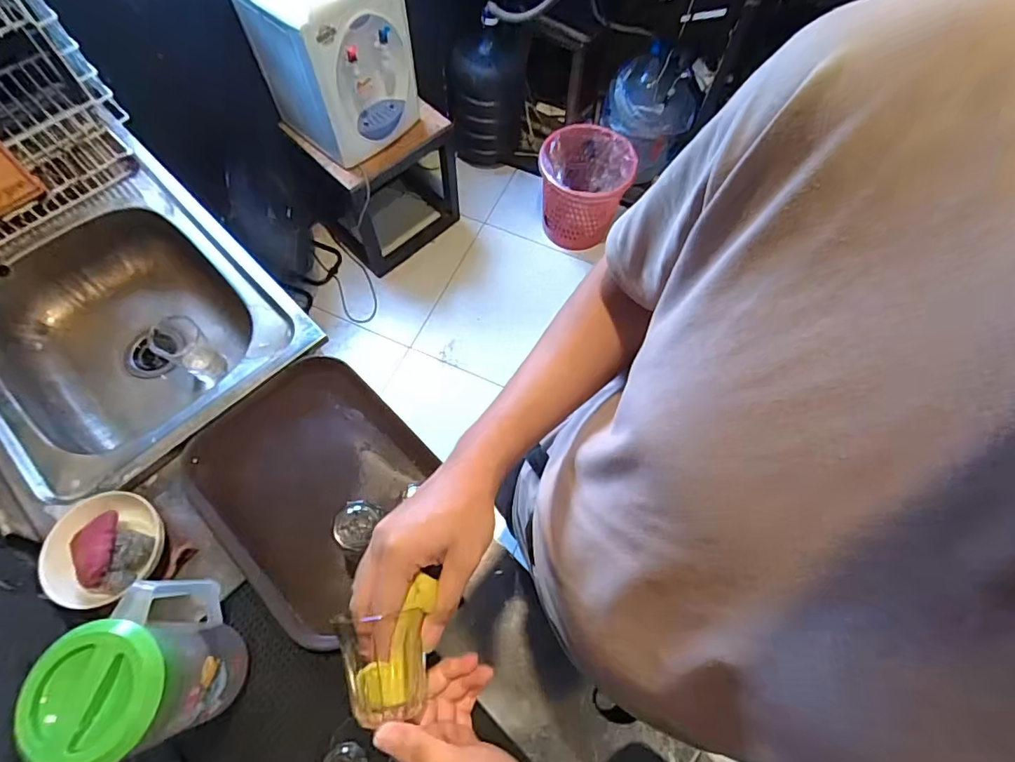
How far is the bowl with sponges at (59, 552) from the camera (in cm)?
70.8
